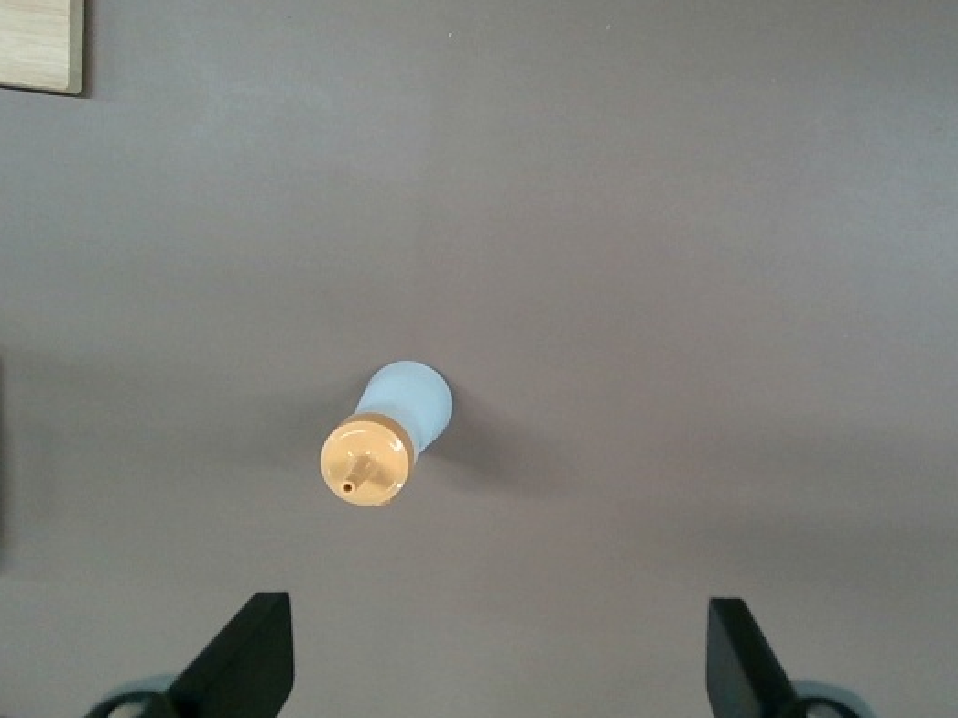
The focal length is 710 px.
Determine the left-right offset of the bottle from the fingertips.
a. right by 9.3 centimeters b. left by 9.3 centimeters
b
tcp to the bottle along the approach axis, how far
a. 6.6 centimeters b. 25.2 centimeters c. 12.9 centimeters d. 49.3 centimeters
b
